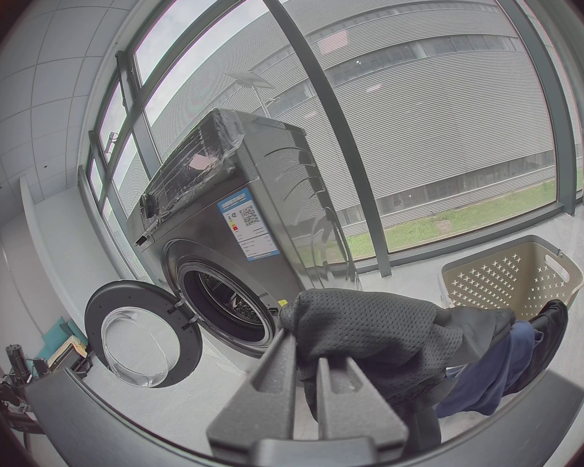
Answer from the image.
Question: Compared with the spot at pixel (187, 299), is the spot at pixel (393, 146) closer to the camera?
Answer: no

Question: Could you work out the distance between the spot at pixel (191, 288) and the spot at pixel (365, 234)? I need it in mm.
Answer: 933

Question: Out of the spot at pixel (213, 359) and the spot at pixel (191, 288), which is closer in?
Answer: spot at pixel (191, 288)

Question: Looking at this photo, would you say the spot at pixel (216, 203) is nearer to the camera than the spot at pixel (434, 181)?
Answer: yes

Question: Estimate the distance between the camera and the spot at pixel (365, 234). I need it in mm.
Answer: 1006

